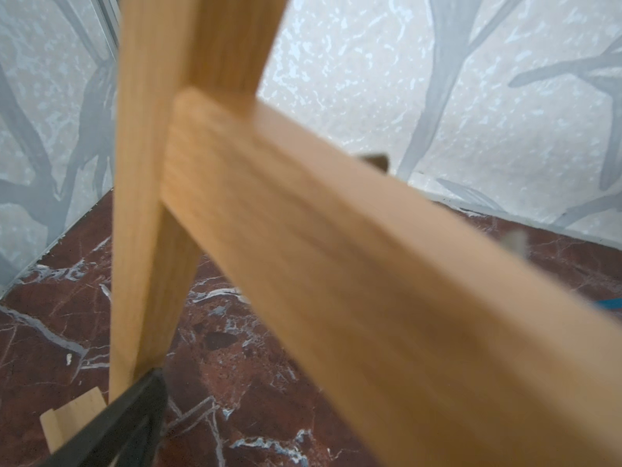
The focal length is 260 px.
In the comparison between the point at (65, 192) and the point at (23, 303), the closer to the camera is the point at (23, 303).
The z-distance from the camera to the point at (538, 204) is 36.1 cm.
Depth-wise, of the point at (311, 51) and the point at (8, 422), the nearer is the point at (8, 422).
Of the point at (325, 443) and the point at (58, 157), the one farther from the camera is the point at (58, 157).
The point at (538, 204) and the point at (58, 157) sit about 59.8 cm from each other.
Measured in 3D, the distance from the point at (325, 443) to the point at (311, 51) is 35.2 cm.
